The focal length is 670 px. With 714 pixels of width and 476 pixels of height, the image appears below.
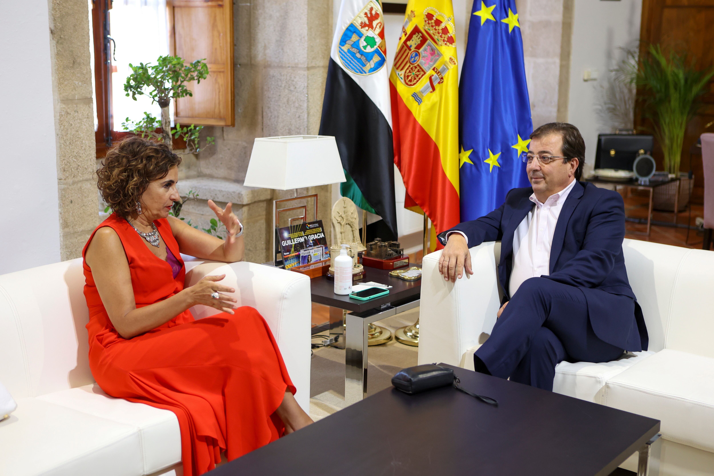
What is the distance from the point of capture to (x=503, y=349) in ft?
6.98

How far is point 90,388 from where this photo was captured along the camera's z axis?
2037 mm

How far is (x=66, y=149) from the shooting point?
108 inches

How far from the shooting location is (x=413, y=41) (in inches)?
138

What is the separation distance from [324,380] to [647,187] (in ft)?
12.2

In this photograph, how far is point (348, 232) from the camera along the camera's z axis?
2875 millimetres

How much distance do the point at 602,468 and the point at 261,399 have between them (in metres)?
0.97

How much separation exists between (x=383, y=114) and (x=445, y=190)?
1.65ft

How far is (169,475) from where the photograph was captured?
1.82 metres

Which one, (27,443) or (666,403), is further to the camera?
(666,403)

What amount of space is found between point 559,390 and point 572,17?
12.3 feet

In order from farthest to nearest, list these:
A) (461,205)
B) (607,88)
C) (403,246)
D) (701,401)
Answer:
1. (607,88)
2. (403,246)
3. (461,205)
4. (701,401)

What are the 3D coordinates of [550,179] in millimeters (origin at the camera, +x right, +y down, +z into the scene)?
(716, -215, 2490)

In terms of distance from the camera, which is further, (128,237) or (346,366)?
(346,366)

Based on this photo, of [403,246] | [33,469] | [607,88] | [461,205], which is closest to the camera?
[33,469]

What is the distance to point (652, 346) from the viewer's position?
7.93 feet

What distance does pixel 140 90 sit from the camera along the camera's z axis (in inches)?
133

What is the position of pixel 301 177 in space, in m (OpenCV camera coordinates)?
(-0.23, -0.25, 2.75)

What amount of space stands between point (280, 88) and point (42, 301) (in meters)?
2.29

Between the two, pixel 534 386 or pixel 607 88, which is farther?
pixel 607 88

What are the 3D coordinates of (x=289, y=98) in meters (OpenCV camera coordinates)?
(-0.40, -0.82, 3.95)

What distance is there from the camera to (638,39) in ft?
23.0

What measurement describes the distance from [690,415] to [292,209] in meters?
1.65
